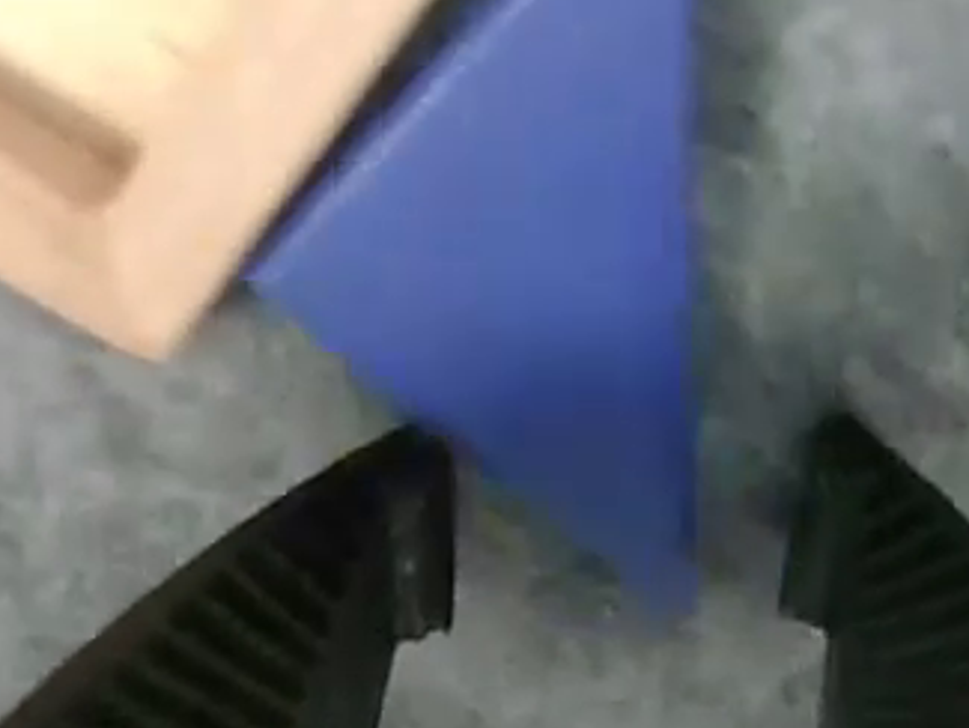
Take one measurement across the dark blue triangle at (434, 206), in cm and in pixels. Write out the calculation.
True size ≈ 3.0 cm
Endpoints: (296, 207), (689, 205)
Apparent size = sqrt((689 - 296)^2 + (207 - 205)^2) = 393 px
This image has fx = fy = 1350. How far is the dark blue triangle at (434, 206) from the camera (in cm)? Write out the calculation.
Depth = focal length * true size / apparent size = 1350 * 3.0 / 393 = 10.3 cm
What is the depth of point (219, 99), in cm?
9.7
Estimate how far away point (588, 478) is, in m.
0.111
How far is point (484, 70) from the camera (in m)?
0.096
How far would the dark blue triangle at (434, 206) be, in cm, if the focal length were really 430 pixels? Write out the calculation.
Depth = focal length * true size / apparent size = 430 * 3.0 / 393 = 3.3 cm
